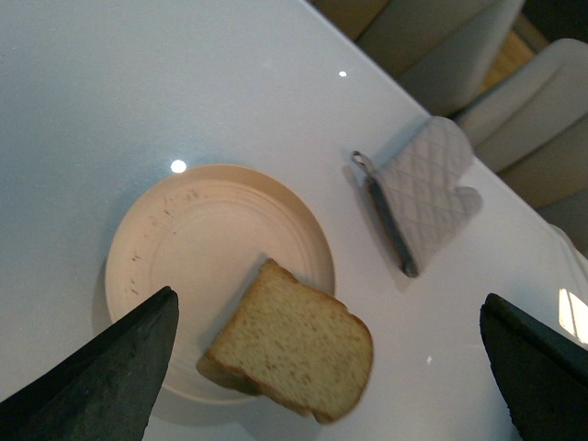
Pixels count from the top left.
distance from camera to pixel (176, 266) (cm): 34.2
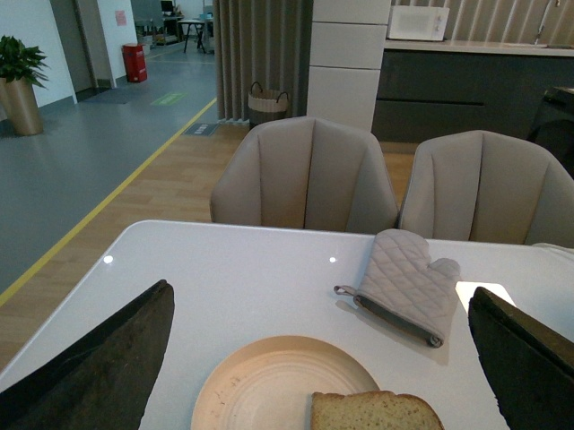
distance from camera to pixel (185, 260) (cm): 68.7
